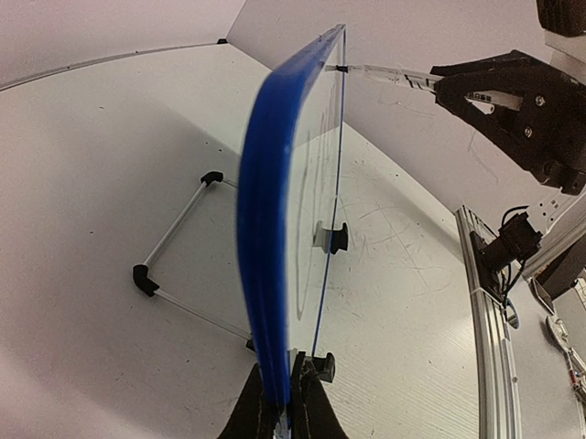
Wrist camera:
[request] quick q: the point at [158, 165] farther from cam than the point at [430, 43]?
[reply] no
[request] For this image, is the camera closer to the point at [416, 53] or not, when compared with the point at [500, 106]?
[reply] no
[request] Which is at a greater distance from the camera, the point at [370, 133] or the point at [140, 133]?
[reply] the point at [370, 133]
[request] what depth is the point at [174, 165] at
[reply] 31.8 centimetres
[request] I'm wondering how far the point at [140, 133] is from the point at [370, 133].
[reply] 53.7 centimetres
